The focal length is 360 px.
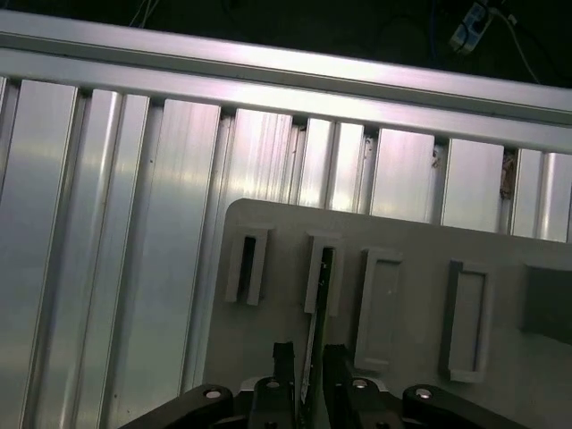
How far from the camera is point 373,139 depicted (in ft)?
0.649

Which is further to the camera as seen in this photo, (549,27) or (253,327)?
(549,27)

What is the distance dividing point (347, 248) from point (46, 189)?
16.5cm

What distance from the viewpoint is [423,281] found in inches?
7.22

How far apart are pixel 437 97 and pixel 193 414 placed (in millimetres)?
193

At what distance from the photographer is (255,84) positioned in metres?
0.196

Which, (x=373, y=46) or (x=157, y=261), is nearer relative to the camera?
(x=157, y=261)

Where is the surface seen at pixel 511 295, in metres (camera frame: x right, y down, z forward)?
(0.119, 0.040, 0.184)

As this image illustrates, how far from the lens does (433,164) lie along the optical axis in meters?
0.197

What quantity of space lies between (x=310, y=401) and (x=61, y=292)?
0.469ft

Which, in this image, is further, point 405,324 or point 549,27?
point 549,27

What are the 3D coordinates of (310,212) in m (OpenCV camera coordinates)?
(0.014, -0.004, 0.185)

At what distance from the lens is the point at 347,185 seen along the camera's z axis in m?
0.194

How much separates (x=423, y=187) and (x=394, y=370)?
3.87 inches

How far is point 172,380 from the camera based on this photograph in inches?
7.36

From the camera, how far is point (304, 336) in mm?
182

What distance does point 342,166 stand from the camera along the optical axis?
195mm

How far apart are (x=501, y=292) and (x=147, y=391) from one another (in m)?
0.195

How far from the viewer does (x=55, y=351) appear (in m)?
0.187

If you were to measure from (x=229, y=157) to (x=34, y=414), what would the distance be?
17.1cm

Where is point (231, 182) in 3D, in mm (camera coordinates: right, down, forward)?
(-29, -20, 193)
